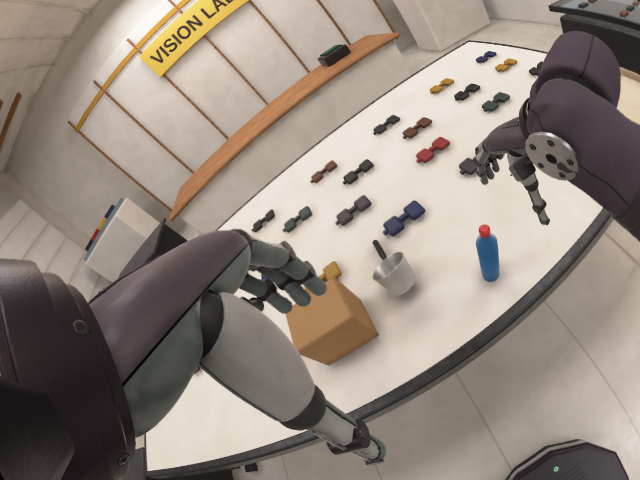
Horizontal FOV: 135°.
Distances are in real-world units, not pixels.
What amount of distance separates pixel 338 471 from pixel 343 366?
1.02 m

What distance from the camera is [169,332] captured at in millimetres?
59

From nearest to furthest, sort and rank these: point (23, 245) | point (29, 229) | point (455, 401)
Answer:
point (455, 401) → point (23, 245) → point (29, 229)

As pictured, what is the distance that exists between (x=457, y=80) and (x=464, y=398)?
1673 mm

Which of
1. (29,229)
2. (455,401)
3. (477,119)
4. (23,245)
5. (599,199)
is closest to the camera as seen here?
(599,199)

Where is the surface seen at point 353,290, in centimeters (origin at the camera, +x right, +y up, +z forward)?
(10.9, -16.4, 86.4)

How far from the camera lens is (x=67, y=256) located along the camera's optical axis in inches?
137.32

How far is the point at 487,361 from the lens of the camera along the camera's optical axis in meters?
1.08

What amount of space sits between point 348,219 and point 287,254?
88.2 centimetres

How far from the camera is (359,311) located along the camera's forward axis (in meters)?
0.71

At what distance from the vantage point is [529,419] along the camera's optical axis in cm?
78.1

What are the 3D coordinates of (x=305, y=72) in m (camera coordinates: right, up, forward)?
(-0.234, 2.704, 3.803)

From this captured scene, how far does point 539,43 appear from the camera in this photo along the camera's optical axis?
2026mm

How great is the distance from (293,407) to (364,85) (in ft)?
10.77

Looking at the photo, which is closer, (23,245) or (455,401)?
(455,401)

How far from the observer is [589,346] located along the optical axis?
760 millimetres

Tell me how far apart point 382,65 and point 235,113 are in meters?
2.44

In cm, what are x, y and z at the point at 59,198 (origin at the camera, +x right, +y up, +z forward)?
(-528.6, 84.2, 364.8)

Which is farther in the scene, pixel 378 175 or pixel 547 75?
pixel 378 175

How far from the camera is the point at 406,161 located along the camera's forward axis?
41.97 inches

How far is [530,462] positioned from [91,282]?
19.709 feet

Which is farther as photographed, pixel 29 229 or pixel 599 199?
pixel 29 229

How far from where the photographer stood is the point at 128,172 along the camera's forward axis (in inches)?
150.82
